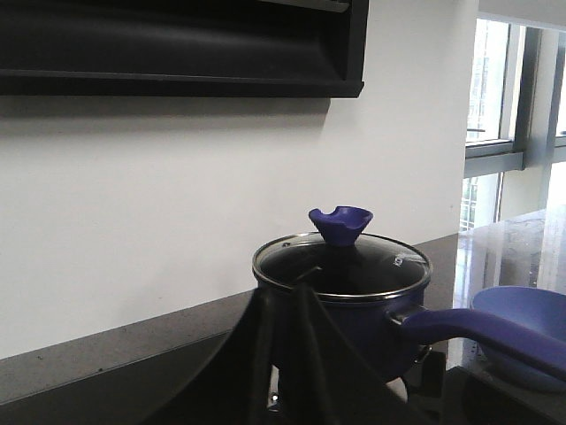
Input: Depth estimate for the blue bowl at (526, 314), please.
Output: 57.1 cm.
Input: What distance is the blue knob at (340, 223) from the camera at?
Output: 38.7 cm.
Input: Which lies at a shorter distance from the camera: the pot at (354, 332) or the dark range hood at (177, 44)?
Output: The pot.
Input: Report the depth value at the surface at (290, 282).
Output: 36.2 cm.
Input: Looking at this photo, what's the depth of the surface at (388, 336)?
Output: 34.7 cm.
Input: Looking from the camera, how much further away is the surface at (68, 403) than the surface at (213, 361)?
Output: 36.8 cm.
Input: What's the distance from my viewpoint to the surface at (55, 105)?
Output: 48.2 cm.
